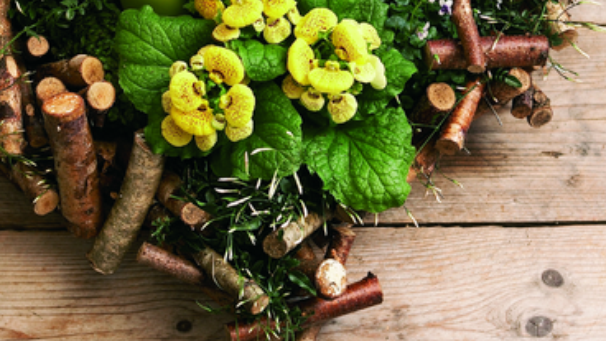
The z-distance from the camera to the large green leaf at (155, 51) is 90.6 centimeters.
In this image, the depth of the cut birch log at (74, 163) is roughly 91.2 centimeters.
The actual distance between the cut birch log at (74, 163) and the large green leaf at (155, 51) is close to 10.2 centimeters.
